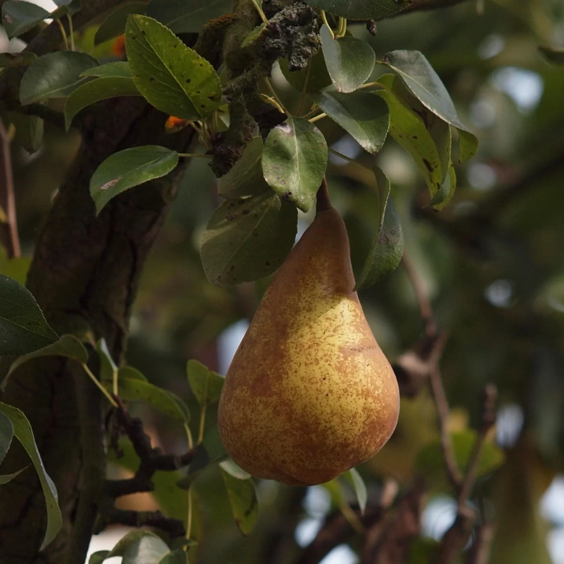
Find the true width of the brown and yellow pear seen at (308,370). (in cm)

Somewhere near 6.3 centimetres.

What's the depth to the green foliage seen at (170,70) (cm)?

The green foliage seen at (170,70) sits about 47.6 centimetres away.

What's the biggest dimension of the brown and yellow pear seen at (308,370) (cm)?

About 11.6 centimetres, I think.

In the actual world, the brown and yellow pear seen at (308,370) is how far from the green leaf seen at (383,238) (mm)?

Close to 59 millimetres.

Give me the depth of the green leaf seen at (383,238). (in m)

It's 0.481 metres away.

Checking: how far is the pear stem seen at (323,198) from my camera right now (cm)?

That's 53.3 centimetres.

